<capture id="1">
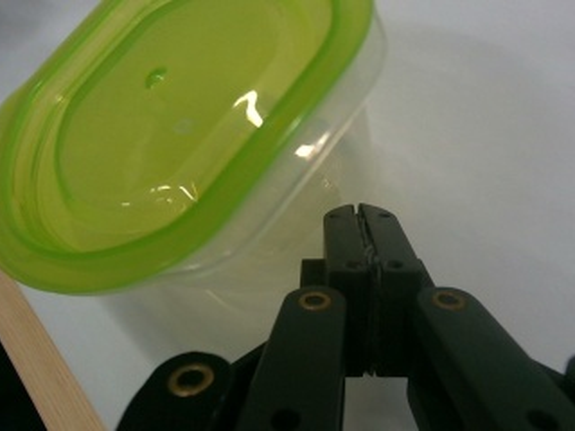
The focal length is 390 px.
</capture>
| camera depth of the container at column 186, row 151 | 170 mm. |
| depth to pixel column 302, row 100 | 138 mm. |
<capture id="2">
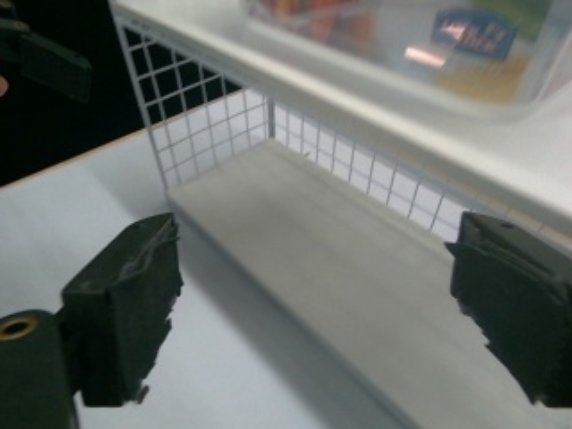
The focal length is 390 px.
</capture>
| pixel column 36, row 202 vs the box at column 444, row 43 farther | Pixel column 36, row 202. |
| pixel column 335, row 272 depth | 334 mm. |
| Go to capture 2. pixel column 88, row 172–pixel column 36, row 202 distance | 67 mm. |
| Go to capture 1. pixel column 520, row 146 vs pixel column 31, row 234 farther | Pixel column 31, row 234. |
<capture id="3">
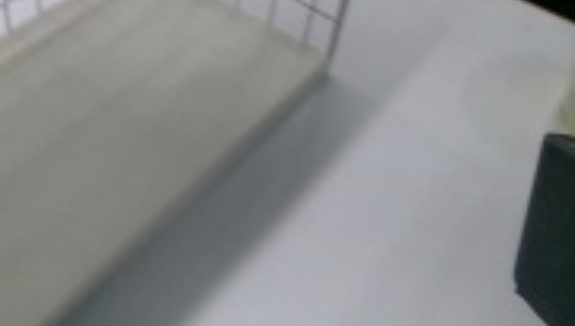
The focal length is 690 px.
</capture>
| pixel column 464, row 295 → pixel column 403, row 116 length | 121 mm. |
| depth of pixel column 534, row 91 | 451 mm. |
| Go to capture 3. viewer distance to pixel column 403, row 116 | 416 mm. |
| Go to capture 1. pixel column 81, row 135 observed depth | 192 mm. |
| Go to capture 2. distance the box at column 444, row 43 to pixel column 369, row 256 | 219 mm. |
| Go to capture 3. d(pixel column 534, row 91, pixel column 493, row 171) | 82 mm. |
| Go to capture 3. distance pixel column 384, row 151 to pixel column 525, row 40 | 162 mm. |
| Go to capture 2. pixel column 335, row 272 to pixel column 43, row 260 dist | 280 mm. |
